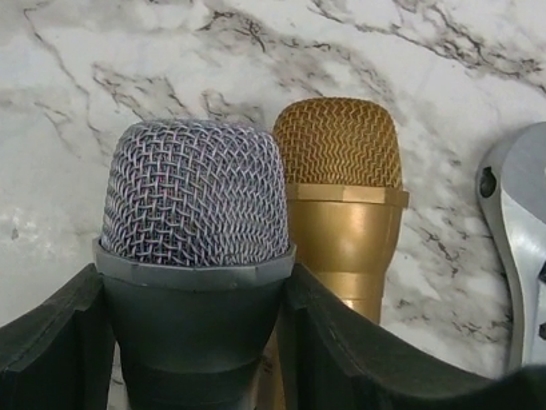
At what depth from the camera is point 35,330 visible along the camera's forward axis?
89 millimetres

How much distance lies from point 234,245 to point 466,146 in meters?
0.144

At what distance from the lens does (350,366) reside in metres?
0.075

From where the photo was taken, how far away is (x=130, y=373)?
124 millimetres

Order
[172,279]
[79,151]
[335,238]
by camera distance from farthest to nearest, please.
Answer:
[79,151]
[335,238]
[172,279]

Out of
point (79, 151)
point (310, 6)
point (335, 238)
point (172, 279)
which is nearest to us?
point (172, 279)

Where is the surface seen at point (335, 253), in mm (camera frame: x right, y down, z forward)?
(19, 14, 160)

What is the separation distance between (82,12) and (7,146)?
5.6 centimetres

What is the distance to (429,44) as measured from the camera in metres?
0.225

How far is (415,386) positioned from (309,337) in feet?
0.106

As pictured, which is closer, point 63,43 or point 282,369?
point 282,369

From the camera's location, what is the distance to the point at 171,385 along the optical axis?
0.394 ft

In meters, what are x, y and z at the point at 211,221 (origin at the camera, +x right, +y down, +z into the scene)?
(-0.014, 0.004, 0.115)

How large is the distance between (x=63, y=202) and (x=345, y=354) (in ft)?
0.426

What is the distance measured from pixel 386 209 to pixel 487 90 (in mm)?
101

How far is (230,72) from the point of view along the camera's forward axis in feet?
0.654

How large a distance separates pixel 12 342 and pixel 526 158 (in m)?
0.200

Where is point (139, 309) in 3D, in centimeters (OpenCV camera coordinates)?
(-3.0, 2.3, 11.4)

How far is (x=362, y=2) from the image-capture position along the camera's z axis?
21.8 centimetres

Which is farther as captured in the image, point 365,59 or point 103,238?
point 365,59

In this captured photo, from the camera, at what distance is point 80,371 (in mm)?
97

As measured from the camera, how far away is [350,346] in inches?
3.37

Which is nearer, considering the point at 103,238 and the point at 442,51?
the point at 103,238
